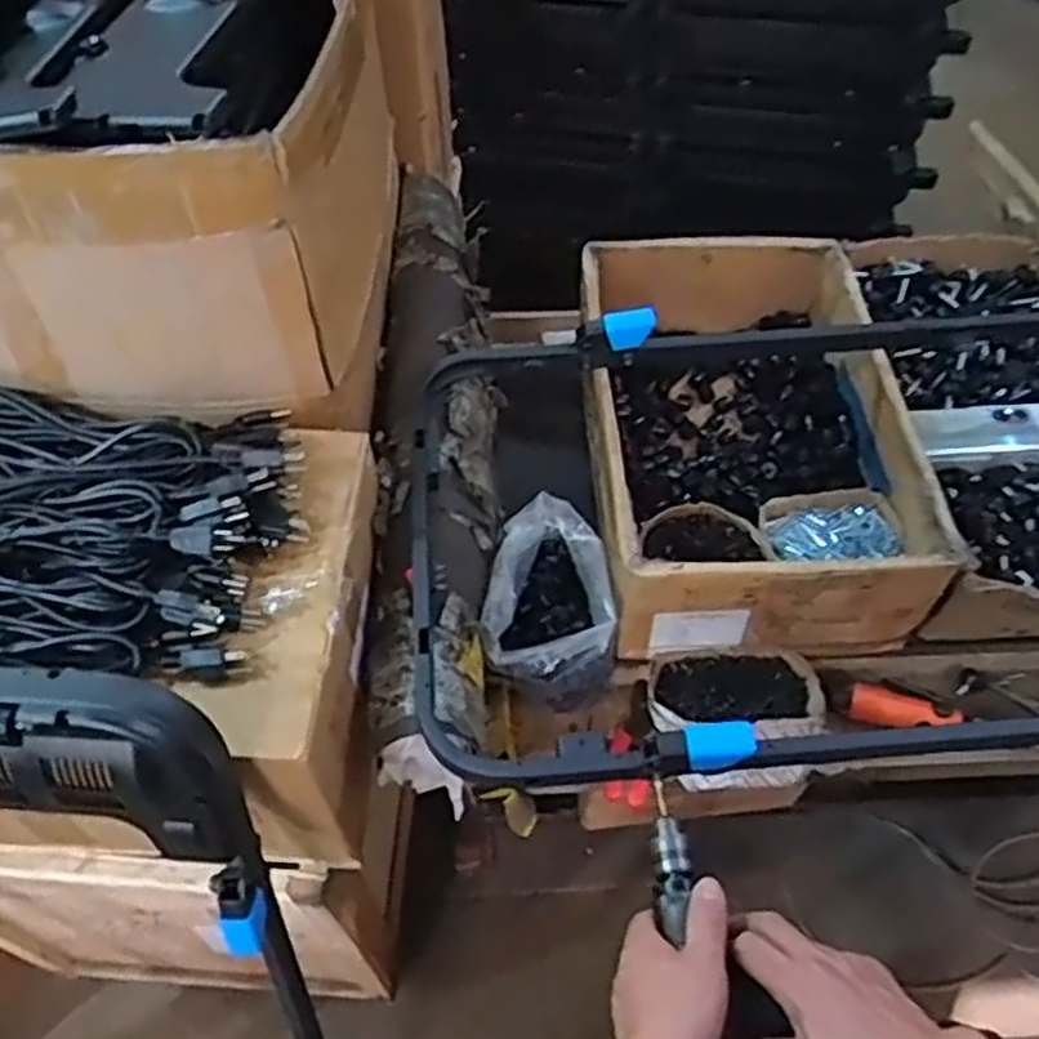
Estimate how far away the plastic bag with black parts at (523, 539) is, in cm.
97.3
